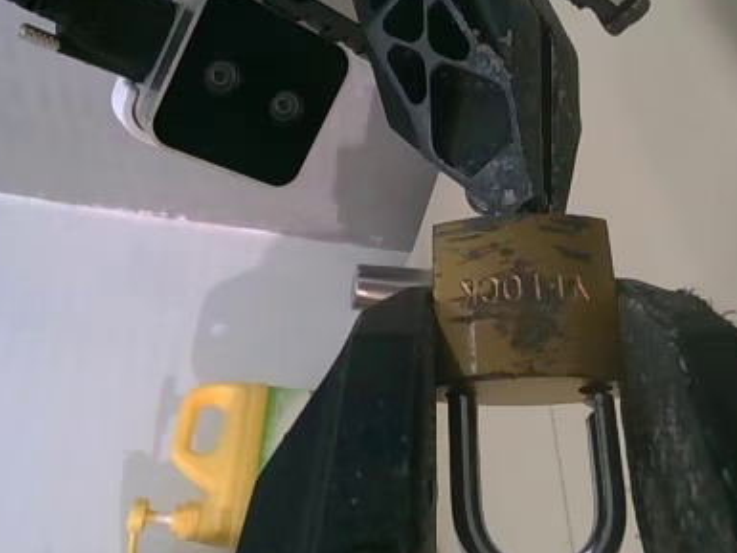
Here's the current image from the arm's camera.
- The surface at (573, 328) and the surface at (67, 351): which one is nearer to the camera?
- the surface at (573, 328)
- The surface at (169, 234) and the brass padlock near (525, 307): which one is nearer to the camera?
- the brass padlock near (525, 307)
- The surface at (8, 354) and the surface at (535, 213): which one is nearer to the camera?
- the surface at (535, 213)
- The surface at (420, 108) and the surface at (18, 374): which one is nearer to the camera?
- the surface at (420, 108)
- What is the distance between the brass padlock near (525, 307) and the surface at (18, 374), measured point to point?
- ~0.738 m
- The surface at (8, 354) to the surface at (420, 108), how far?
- ~0.729 m
